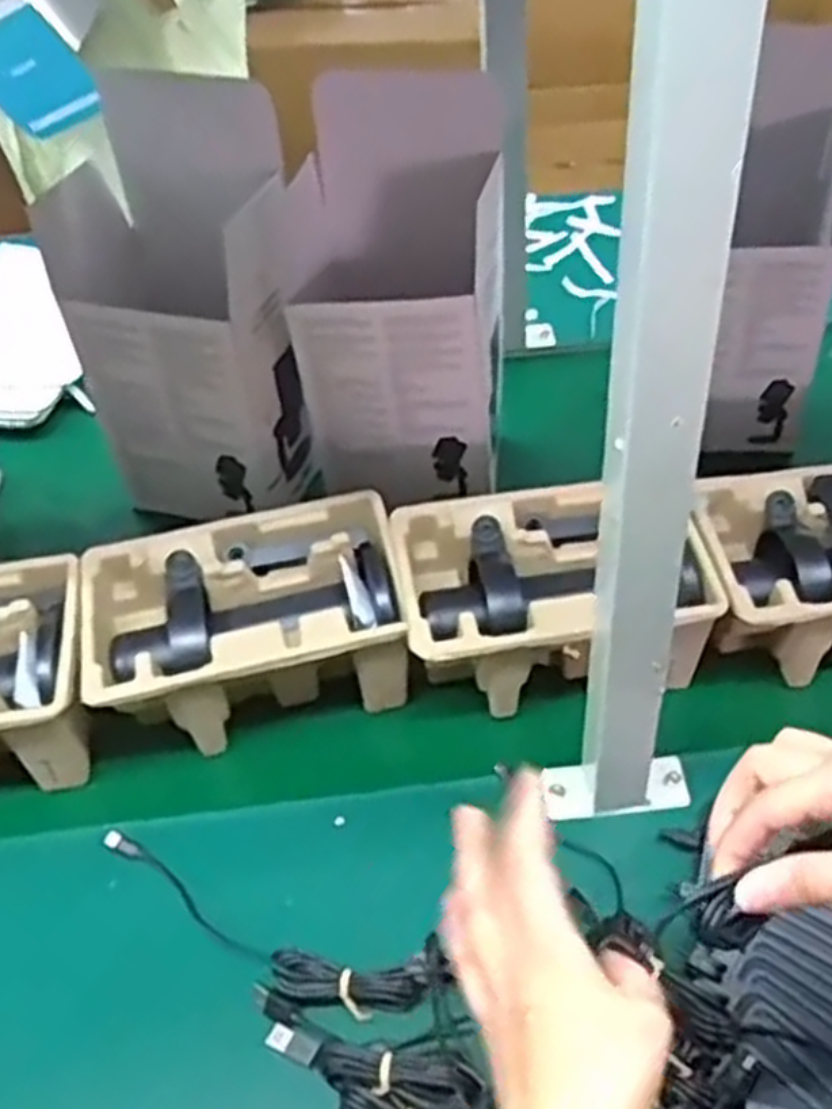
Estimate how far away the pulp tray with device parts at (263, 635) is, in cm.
78.9
